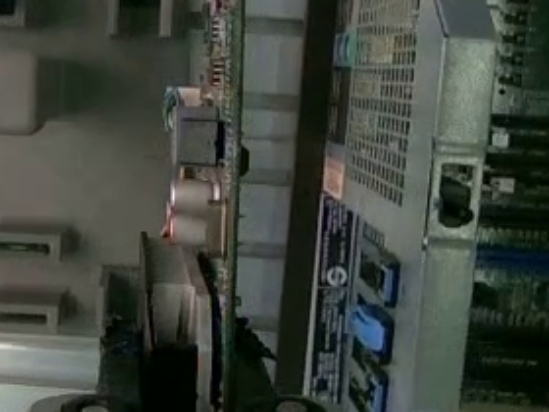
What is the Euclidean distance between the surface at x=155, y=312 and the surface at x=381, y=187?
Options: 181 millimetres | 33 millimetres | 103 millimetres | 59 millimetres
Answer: 181 millimetres
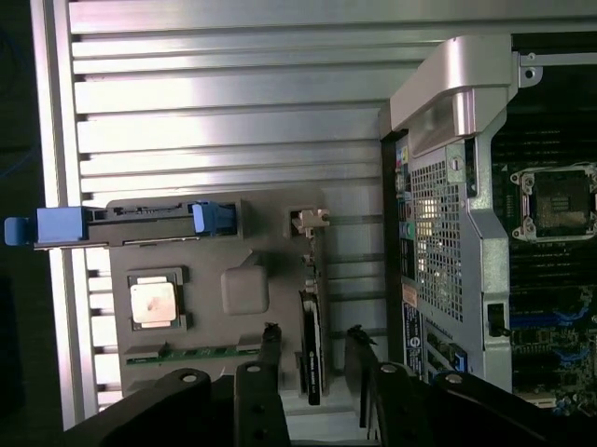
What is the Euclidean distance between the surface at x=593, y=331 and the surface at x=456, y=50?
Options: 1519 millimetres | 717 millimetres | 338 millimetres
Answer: 338 millimetres
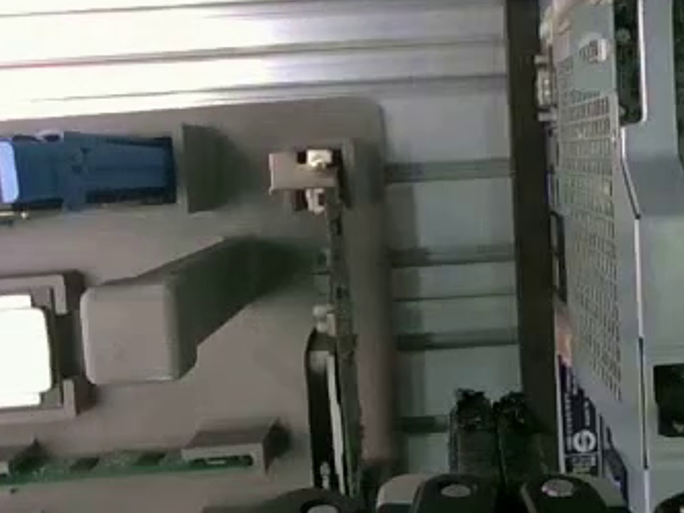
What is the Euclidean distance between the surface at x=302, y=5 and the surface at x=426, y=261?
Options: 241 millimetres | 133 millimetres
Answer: 133 millimetres
